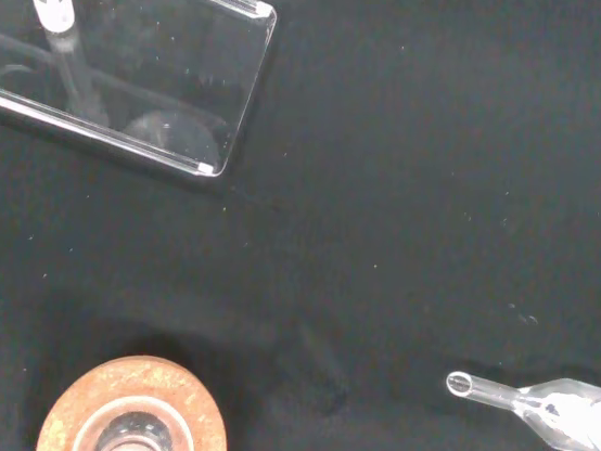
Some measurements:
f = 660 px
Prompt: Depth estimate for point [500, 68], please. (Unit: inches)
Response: 14.7 in.

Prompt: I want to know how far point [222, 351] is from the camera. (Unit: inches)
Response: 12.5 in.

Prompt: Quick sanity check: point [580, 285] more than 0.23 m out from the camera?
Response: Yes.

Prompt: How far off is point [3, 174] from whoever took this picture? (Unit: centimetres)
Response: 30.8 cm.

